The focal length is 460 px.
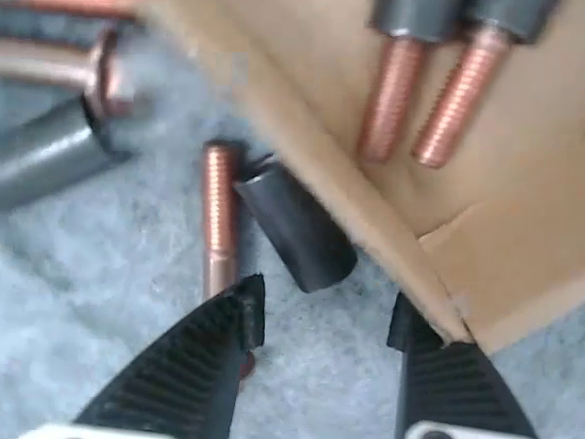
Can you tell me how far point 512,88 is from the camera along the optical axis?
12.1 cm

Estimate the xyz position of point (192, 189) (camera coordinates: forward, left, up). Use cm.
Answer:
(12.9, 2.8, 0.8)

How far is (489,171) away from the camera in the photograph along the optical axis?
0.13 metres

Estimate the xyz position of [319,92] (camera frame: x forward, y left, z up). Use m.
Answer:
(0.123, -0.007, 0.034)

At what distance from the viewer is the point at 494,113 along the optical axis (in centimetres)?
12.3

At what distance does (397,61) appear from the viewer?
11.3 centimetres

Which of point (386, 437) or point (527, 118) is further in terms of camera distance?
point (386, 437)

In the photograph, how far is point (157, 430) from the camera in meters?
0.08

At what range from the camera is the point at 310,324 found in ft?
0.48

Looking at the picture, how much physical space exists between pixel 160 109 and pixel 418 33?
0.219 ft

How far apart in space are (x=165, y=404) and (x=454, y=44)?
0.11 m

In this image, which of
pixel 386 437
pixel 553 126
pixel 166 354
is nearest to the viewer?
pixel 166 354

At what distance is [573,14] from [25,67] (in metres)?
0.14

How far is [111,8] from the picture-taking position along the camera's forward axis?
0.11 m

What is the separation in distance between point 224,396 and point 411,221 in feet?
0.24

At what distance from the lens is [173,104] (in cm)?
12.1

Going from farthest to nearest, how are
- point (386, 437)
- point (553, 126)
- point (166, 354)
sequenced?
point (386, 437)
point (553, 126)
point (166, 354)

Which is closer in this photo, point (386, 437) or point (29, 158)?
point (29, 158)

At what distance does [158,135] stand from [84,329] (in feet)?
0.22

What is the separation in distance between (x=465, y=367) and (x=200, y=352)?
55mm

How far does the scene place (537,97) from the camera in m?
0.12

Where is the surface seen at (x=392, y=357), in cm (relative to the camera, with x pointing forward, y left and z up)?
(15.0, -3.3, -4.5)
